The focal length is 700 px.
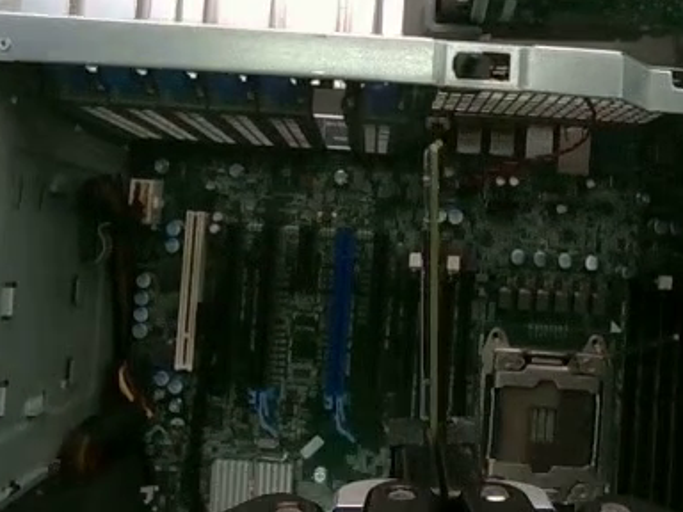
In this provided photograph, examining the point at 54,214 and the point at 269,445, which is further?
the point at 269,445

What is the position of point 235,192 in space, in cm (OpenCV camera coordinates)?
(-5.8, -3.5, 39.4)

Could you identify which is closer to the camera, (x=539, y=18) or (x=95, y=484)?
(x=95, y=484)

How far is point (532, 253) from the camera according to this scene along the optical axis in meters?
0.386

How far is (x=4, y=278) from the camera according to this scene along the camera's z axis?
27.4 cm

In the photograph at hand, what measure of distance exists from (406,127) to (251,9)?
16.7 cm

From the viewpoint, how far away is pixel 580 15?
0.350 meters

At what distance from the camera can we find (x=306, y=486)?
39.3 centimetres

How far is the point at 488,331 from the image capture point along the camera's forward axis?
0.387 meters

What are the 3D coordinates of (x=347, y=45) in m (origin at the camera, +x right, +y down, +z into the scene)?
(0.002, -0.073, 0.240)

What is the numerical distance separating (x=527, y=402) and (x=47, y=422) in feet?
0.791

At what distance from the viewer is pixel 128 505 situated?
0.363 meters

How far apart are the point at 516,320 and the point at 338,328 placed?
0.099 m

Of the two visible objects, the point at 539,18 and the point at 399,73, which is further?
the point at 539,18

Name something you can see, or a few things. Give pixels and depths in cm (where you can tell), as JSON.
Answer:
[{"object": "ram", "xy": [434, 306]}, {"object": "processor socket", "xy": [545, 404], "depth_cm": 38.3}]

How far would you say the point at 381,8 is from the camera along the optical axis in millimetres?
408

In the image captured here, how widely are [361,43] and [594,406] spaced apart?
0.822 ft

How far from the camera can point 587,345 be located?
1.259 feet
